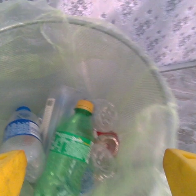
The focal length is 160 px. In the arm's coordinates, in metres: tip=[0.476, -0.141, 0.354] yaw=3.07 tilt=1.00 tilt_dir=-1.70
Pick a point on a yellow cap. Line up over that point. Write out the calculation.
Yellow cap: pixel (85, 106)
Where the gripper would land: (84, 181)
Gap right in the image ≈ -0.003 m
Gap up in the image ≈ 0.109 m
Image right, in the arm's axes = (cos(yaw), sin(yaw)) = (cos(3.07), sin(3.07)) = (-0.997, 0.072)
Image up, in the arm's axes = (-sin(yaw), cos(yaw)) = (-0.072, -0.997)
Move = gap right * image right + gap up * image up = -0.003 * (-0.997, 0.072) + 0.109 * (-0.072, -0.997) = (-0.005, -0.109) m
Target = tip + move = (0.476, -0.141) + (-0.005, -0.109) = (0.471, -0.250) m
Length of the move = sqrt((-0.005)^2 + (-0.109)^2) = 0.109 m
Lined up to begin with (within 0.02 m)? 0.109 >= 0.02, so no
